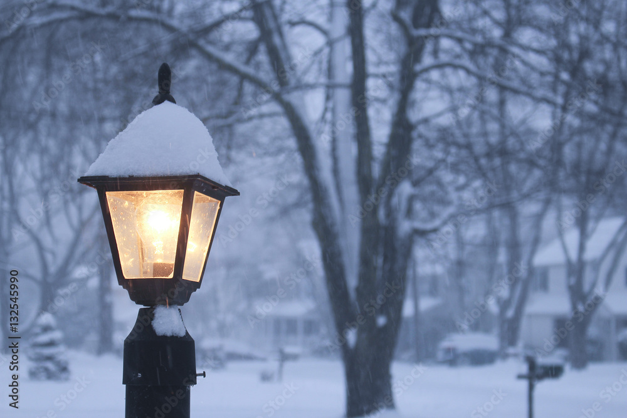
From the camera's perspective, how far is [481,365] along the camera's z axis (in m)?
29.4

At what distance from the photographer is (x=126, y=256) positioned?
117 inches

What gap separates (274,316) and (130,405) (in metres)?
49.8

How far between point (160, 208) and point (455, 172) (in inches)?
303

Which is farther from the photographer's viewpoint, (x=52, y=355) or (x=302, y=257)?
(x=302, y=257)

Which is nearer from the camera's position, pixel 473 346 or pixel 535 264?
pixel 473 346

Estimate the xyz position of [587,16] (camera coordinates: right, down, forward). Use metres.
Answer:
(3.30, -2.32, 7.46)

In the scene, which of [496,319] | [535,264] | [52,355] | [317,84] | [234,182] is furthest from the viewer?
[496,319]

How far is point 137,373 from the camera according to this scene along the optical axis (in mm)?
2824

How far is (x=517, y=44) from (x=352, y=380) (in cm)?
503

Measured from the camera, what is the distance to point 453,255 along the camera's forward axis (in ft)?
100

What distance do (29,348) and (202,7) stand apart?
1344 cm

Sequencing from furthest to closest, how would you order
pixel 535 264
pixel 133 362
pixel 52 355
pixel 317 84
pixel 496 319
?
pixel 496 319
pixel 535 264
pixel 52 355
pixel 317 84
pixel 133 362

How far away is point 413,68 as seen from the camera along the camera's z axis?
8742mm

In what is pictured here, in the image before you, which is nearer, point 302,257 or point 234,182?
point 234,182

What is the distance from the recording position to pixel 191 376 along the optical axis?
2867mm

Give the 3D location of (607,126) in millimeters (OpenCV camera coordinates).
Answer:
(4775, -1343, 10023)

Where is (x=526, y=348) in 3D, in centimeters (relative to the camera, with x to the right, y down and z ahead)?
(1239, 810, 3597)

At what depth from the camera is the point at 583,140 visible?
1852 centimetres

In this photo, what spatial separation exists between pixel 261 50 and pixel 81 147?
499 inches

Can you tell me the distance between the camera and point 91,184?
297 cm

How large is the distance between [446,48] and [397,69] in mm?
1553

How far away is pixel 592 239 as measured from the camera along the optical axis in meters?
36.7
